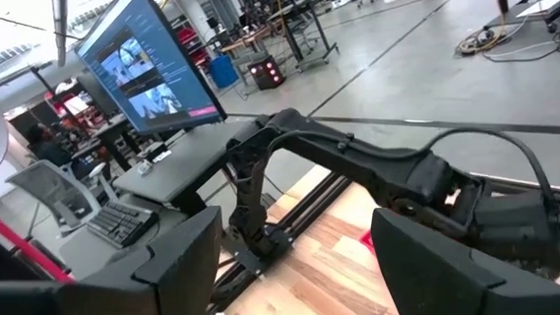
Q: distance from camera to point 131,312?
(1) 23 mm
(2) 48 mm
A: (2) 48 mm
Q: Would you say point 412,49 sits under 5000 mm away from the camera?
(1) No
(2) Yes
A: (2) Yes
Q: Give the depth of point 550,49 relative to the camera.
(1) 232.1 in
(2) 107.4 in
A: (2) 107.4 in
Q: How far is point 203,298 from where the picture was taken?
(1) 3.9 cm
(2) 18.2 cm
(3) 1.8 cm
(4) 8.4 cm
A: (4) 8.4 cm
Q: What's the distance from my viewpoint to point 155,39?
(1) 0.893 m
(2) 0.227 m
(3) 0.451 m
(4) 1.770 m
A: (1) 0.893 m
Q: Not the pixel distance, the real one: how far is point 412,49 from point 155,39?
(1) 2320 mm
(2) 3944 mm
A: (2) 3944 mm
